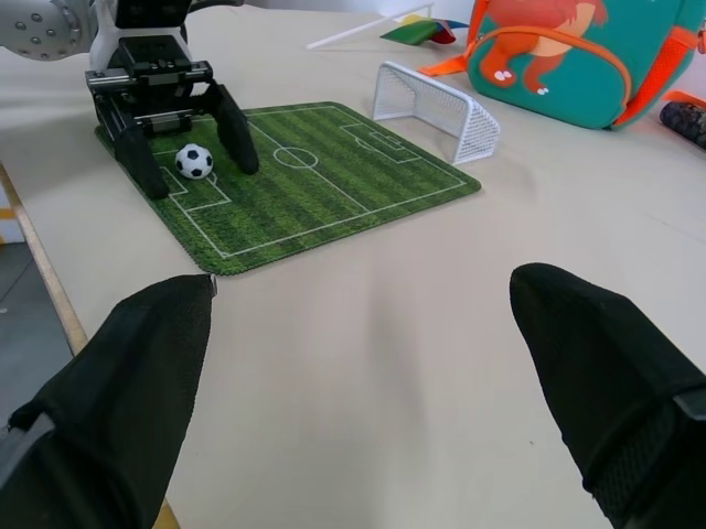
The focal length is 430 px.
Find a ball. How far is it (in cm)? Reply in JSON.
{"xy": [194, 160], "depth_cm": 27.0}
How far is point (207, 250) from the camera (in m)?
0.224
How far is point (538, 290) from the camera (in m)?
0.087
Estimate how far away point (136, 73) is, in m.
0.269
